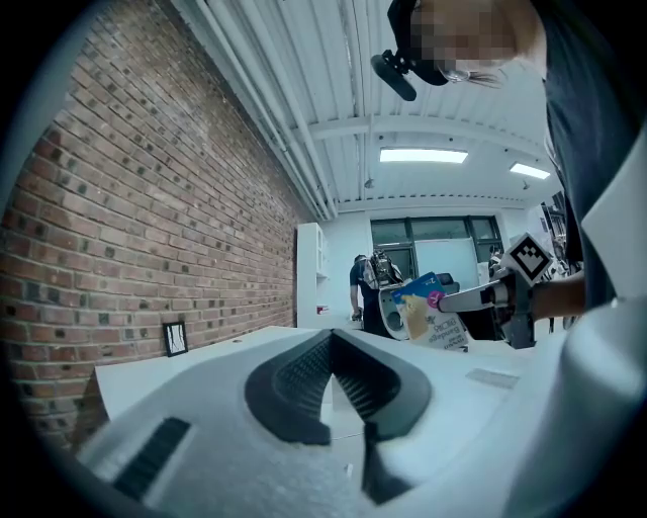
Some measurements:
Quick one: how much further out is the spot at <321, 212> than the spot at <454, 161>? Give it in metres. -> 1.58 meters.
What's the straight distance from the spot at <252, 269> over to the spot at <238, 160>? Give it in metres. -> 0.87 meters.
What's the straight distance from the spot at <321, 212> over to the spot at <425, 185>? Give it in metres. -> 2.19 meters.
